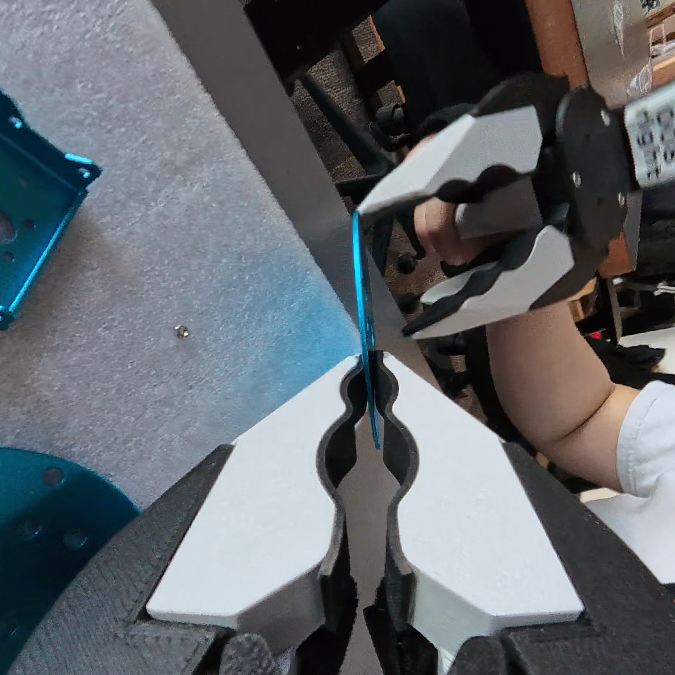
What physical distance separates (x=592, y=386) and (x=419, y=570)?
1.444 ft

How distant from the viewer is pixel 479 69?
3.356ft

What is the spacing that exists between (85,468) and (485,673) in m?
0.100

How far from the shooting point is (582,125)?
8.64 inches

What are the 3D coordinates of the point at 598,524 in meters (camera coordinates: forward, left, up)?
(0.070, -0.045, -0.032)

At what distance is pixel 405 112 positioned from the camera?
1105 millimetres

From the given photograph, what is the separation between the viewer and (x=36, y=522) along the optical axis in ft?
0.335

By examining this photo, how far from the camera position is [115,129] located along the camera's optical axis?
14.3cm

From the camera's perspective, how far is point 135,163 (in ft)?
0.474

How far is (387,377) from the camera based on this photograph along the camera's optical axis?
0.118 m

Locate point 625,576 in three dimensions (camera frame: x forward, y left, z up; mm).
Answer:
(61, -44, -36)

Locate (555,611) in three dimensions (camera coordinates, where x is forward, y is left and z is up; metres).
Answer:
(0.057, -0.031, -0.039)

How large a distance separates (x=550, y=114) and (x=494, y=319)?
3.86 inches

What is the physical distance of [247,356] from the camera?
0.156 meters

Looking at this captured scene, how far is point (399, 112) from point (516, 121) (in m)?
1.024

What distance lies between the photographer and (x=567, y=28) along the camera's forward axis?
0.394 meters
